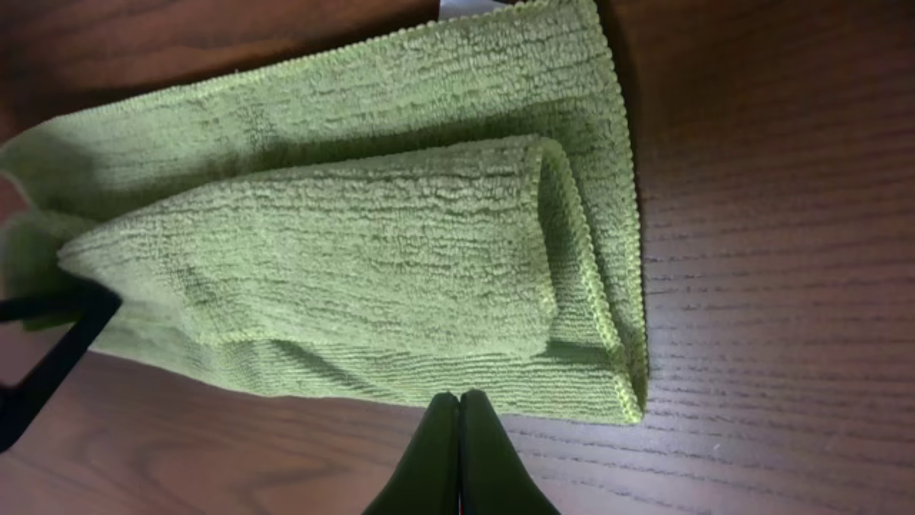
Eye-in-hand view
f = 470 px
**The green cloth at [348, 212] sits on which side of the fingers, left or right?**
left

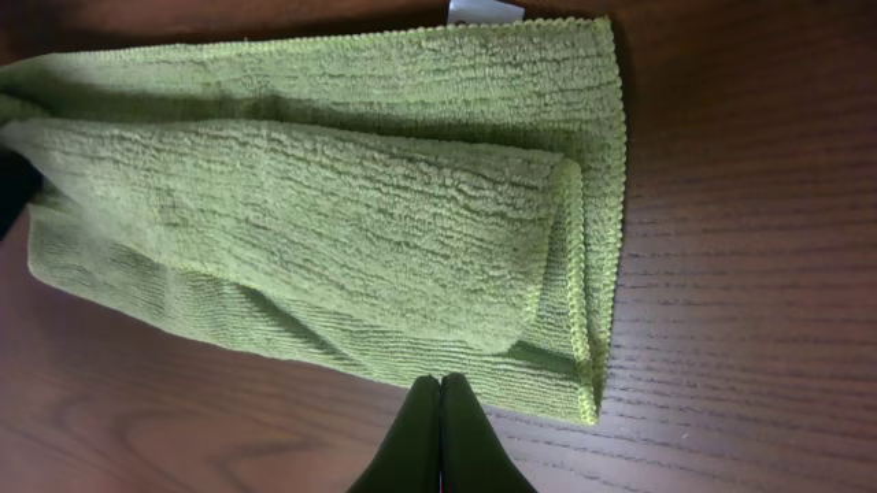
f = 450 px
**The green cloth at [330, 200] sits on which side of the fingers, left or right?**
left

